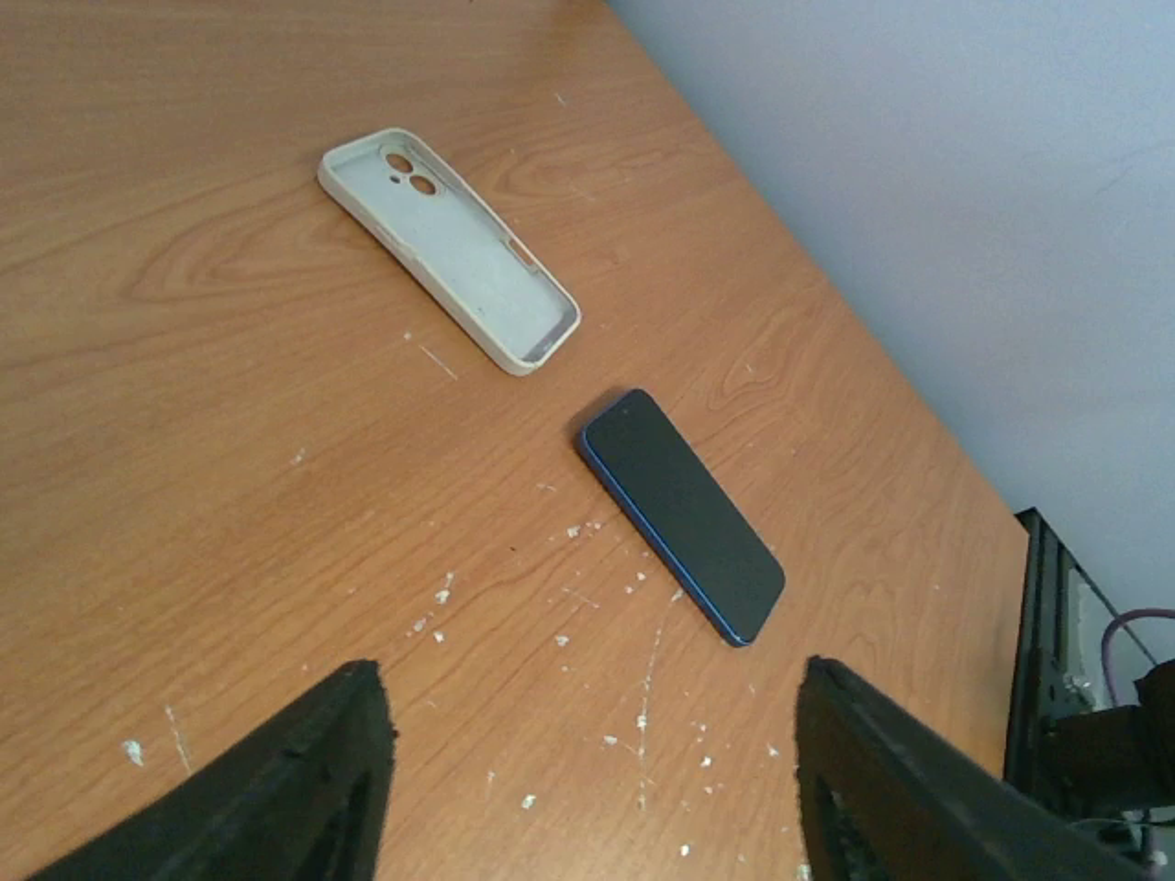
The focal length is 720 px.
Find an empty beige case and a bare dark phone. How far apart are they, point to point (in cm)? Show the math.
Empty beige case: pixel (450, 248), depth ≈ 38.9 cm
Bare dark phone: pixel (683, 516), depth ≈ 39.3 cm
Gap across the image ≈ 19.3 cm
Depth gap = 39.3 - 38.9 = 0.4 cm
Distance = √(gap across the image² + depth gap²) = √(19.3² + 0.4²) = 19.3 cm
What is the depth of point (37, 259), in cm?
25.8
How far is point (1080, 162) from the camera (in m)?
0.610
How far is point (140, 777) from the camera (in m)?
0.206
